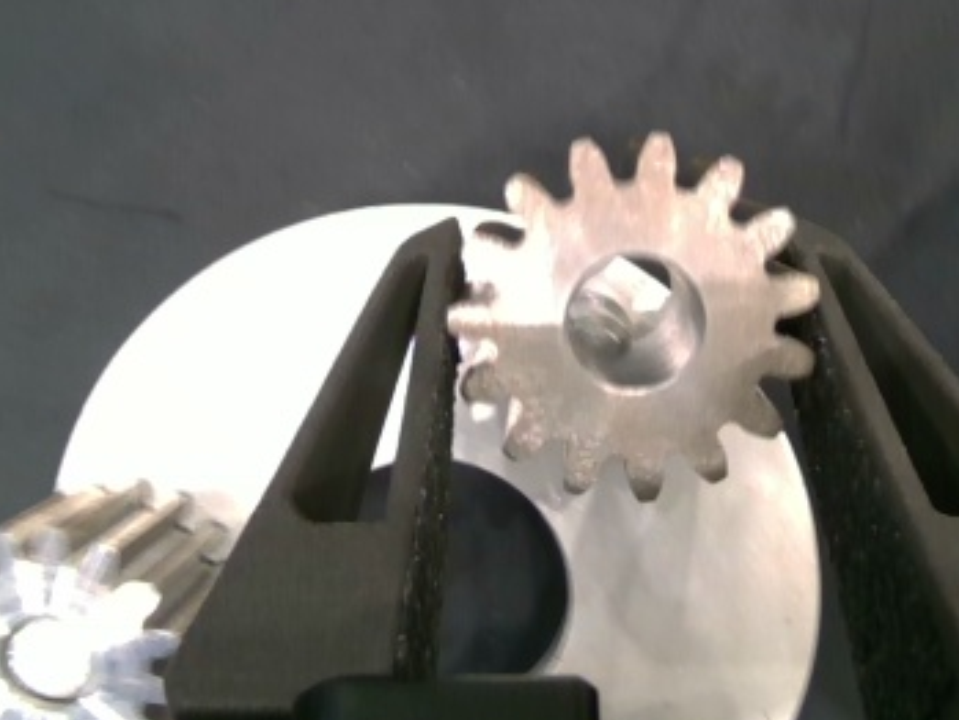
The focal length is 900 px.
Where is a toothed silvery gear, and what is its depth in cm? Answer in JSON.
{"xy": [658, 248], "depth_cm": 9.8}
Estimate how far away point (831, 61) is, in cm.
15.4
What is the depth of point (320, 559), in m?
0.073
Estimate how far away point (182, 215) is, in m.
0.161
